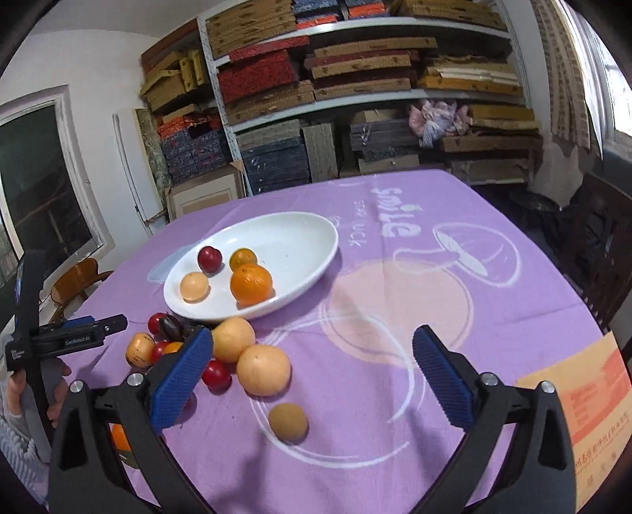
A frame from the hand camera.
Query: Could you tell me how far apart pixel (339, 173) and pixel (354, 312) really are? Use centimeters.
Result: 126.6 centimetres
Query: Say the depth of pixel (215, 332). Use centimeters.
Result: 19.8 centimetres
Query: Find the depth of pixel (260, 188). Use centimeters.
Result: 145.1 centimetres
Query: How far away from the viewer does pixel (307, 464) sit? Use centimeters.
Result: 12.2 centimetres
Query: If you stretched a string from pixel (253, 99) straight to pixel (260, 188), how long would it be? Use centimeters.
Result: 55.9 centimetres
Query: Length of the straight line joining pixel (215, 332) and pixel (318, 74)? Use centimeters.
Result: 132.6 centimetres
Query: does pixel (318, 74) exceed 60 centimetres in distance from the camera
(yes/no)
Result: yes
